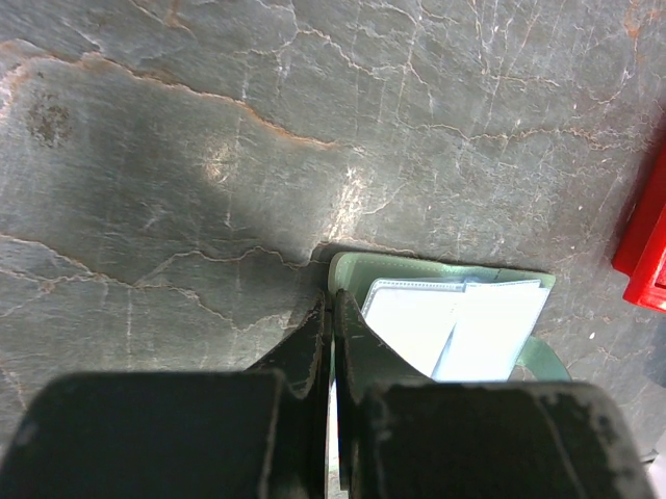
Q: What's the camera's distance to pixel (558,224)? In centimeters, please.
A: 22.2 centimeters
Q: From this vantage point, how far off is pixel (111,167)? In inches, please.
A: 4.0 inches
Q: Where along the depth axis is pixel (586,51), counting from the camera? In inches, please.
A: 7.0 inches
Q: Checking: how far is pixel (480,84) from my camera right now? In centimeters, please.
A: 15.4 centimeters
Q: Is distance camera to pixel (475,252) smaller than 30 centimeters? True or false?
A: true
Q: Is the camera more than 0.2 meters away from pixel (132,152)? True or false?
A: false
